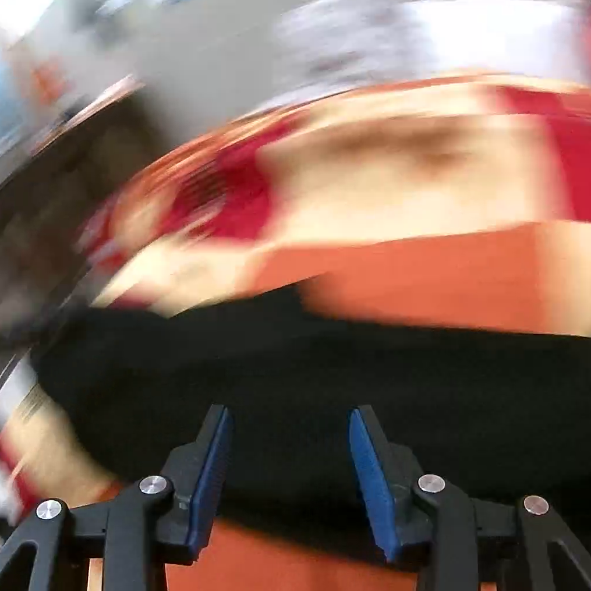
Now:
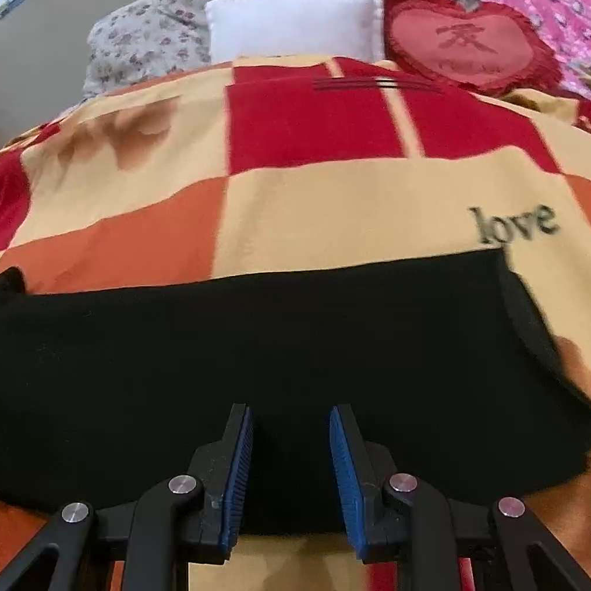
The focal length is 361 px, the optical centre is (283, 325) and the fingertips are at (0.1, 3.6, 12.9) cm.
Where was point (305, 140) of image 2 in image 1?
out of view
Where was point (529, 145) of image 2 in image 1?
out of view
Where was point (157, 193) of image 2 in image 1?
[461, 223]
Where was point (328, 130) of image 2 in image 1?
out of view
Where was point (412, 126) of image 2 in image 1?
out of view
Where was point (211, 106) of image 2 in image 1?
[501, 135]
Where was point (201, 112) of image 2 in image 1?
[489, 139]
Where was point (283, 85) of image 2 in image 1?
[575, 127]
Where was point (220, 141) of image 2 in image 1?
[525, 179]
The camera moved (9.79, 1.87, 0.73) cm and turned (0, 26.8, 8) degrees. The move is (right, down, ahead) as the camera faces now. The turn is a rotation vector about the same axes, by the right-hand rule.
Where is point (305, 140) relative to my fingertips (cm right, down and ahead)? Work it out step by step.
Same point in image 1: out of view, so can't triangulate
Estimated depth ~ 22.7 cm
Right of the camera ~ 1.5 cm
Down from the camera ~ -12.9 cm
Offset = (right, down, depth) - fingertips = (1.5, -12.9, 22.7) - (0.1, 3.6, 12.9) = (1.4, -16.5, 9.8) cm
Is that point where the fingertips would close? no
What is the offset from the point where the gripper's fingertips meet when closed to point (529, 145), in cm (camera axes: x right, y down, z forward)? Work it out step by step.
Same point in image 1: out of view, so can't triangulate
Estimated depth ~ 19.6 cm
Right of the camera ~ 18.2 cm
Down from the camera ~ -13.3 cm
Offset = (right, down, depth) - fingertips = (18.2, -13.3, 19.6) - (0.1, 3.6, 12.9) = (18.1, -16.9, 6.7) cm
Is that point where the fingertips would close? no
